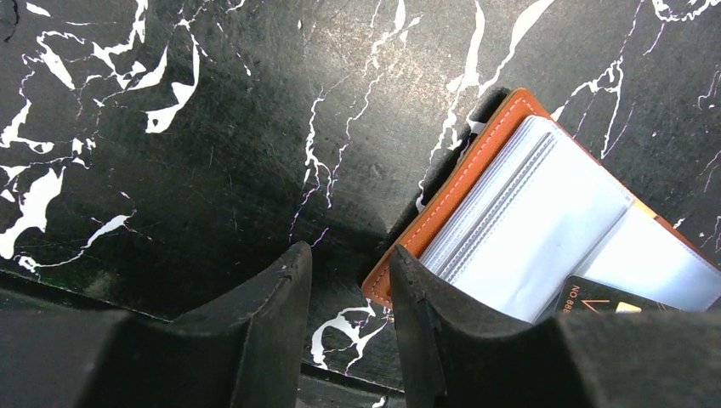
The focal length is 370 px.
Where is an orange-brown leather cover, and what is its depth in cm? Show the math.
Position in the image: (519, 106)
Endpoints: (369, 297), (536, 99)
Size in the image = √((536 − 369)² + (297 − 99)²) = 259 px
Physical size ≈ 10.5 cm
Distance from the camera = focal length × physical size / size in the image = 370 × 10.5 / 259 = 15.0 cm
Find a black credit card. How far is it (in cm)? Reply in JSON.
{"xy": [587, 295], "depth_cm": 15.8}
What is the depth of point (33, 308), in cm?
13.8
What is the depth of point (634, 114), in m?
0.159
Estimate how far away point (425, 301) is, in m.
0.088
